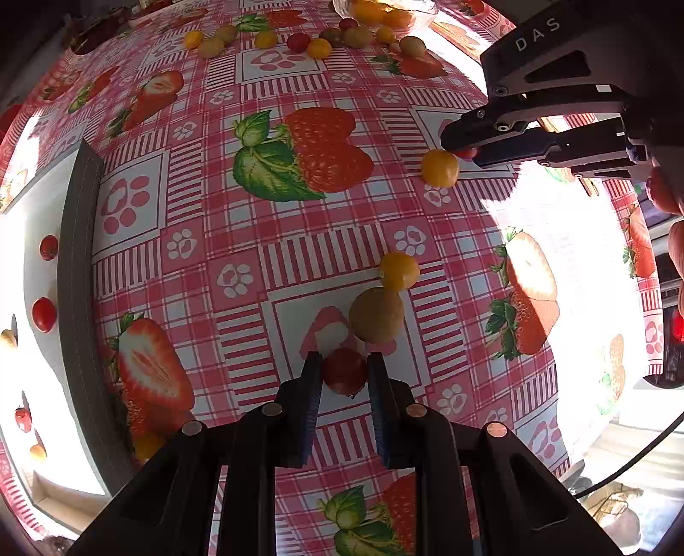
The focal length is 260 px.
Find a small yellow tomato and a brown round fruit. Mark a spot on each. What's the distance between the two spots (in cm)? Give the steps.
Small yellow tomato: pixel (440, 164), depth ≈ 13.5 cm
Brown round fruit: pixel (376, 313), depth ≈ 11.4 cm
Gap in the image plane ≈ 9.4 cm
Depth gap = 13.5 - 11.4 = 2.1 cm
Distance = √(gap in the image plane² + depth gap²) = √(9.4² + 2.1²) = 9.6 cm
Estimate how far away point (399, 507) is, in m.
0.12
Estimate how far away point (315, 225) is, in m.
0.14
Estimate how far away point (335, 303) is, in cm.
13.2
